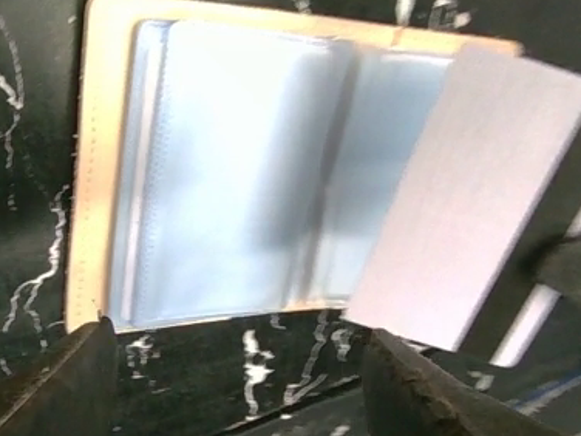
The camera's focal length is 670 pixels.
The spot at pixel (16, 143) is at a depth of 17.6 cm.
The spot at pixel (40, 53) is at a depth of 17.0 cm.
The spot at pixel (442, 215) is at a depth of 18.2 cm.
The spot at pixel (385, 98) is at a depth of 22.9 cm.
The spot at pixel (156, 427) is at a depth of 24.3 cm.
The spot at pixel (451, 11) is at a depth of 23.7 cm.
